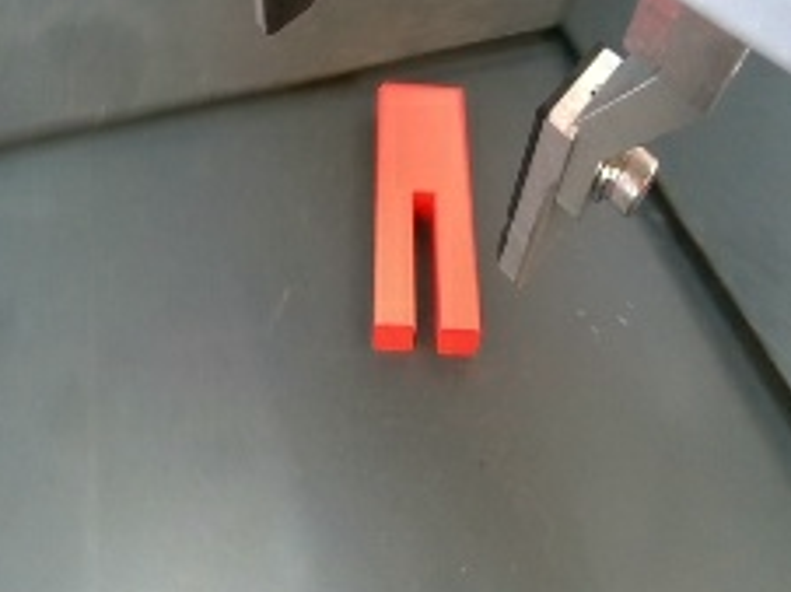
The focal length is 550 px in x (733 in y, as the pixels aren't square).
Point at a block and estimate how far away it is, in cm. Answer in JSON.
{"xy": [421, 131], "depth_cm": 25.1}
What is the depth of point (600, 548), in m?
0.183
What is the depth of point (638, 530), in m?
0.186
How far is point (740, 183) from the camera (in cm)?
22.6
